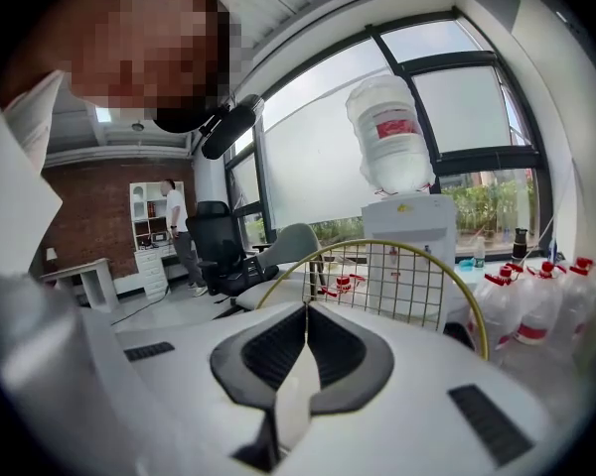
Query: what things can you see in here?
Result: there's a water dispenser with a big bottle on top, several jugs with red caps, a gold wire grid, a couple of chairs, a white desk with shelves, large windows and two people.
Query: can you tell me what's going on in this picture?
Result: it's a fisheye view from a gripper in a bright room with big windows and a brick wall, with a gold wire grid at the jaws, a water dispenser behind it, someone with a blurred face up close and another person standing at the back.
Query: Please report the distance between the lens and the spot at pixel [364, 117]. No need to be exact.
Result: about 0.4 metres
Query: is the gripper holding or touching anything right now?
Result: a gold-rimmed wire grid is right at the tips of the black jaws and looks like it's touching or being gripped by them, though it's hard to be certain.
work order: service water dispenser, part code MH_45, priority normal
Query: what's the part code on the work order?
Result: MH_45
